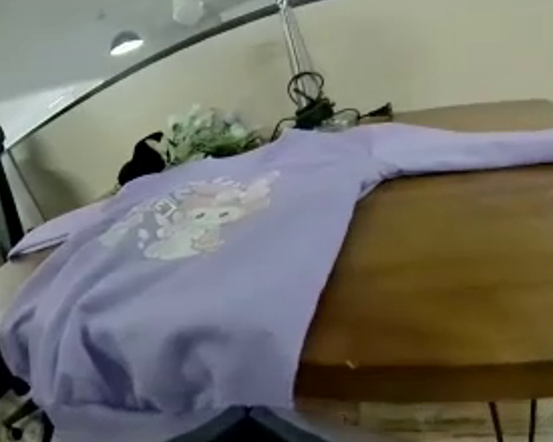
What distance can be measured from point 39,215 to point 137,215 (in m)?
1.09

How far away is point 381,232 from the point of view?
8.16 inches

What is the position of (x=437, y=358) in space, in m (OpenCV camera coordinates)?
(0.066, 0.054, 0.108)

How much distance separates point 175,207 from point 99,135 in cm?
67.3

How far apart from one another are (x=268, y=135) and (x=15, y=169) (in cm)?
105.2

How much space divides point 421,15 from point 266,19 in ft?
0.99

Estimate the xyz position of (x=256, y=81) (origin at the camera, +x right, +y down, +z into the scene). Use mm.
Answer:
(-41, -306, 642)

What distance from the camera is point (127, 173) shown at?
651 mm

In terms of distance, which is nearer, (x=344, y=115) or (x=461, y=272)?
(x=461, y=272)

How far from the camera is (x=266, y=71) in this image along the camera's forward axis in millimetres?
627

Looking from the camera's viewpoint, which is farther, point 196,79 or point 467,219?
point 196,79

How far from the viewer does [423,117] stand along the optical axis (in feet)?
1.68

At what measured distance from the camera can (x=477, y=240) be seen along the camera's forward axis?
171 mm

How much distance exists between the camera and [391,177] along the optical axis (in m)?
0.28

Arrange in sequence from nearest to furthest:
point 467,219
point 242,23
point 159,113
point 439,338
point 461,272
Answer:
1. point 439,338
2. point 461,272
3. point 467,219
4. point 242,23
5. point 159,113

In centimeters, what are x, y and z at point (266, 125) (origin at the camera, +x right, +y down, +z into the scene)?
(-2.1, -21.6, 67.8)

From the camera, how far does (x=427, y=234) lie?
0.628 ft

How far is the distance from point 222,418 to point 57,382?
0.14 m

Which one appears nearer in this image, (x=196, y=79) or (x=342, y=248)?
(x=342, y=248)

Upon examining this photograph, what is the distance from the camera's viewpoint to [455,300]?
13.3cm

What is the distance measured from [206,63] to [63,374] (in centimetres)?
67.7

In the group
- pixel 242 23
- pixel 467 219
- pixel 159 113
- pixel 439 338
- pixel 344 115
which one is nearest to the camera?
pixel 439 338

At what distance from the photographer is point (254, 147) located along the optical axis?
60.9cm
